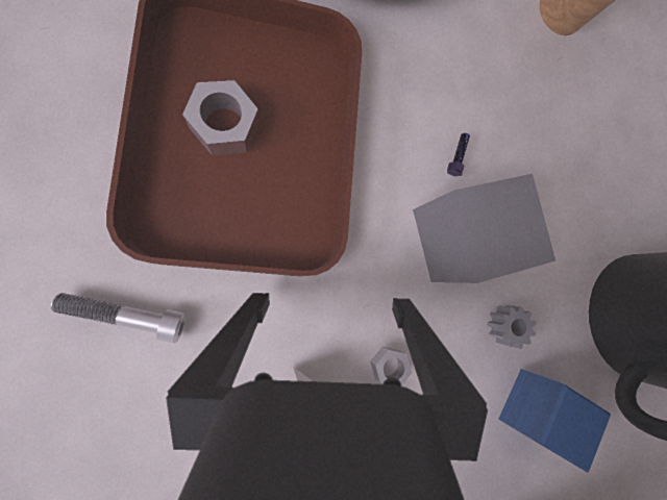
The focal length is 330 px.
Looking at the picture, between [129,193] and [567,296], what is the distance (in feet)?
0.90

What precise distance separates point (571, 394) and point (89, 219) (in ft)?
0.89

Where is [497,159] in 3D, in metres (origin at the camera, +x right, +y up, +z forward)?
(0.110, 0.060, 0.224)

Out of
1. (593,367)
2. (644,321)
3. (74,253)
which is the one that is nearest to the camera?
(74,253)

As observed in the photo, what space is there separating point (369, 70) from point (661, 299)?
0.710 feet

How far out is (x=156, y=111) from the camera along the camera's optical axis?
0.18m

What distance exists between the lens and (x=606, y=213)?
238 millimetres

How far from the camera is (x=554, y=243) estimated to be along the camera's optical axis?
22.7 cm

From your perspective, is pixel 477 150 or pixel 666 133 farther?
pixel 666 133

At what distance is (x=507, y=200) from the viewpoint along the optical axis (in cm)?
16.9

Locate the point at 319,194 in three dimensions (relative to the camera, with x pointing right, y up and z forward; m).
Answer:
(-0.008, 0.032, 0.194)

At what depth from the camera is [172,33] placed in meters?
0.19

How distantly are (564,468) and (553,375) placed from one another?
0.191ft

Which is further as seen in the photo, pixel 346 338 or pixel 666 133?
pixel 666 133

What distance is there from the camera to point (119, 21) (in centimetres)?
18.3

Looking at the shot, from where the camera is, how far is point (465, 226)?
16.3 cm

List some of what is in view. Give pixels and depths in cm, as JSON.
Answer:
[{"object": "gear", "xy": [519, 326], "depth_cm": 20.9}, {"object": "bolt", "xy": [122, 316], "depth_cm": 16.0}, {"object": "nut", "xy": [401, 366], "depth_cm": 19.2}, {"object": "tray", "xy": [285, 154], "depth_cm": 19.2}, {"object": "block", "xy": [484, 231], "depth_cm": 16.4}]

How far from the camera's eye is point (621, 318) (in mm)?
207
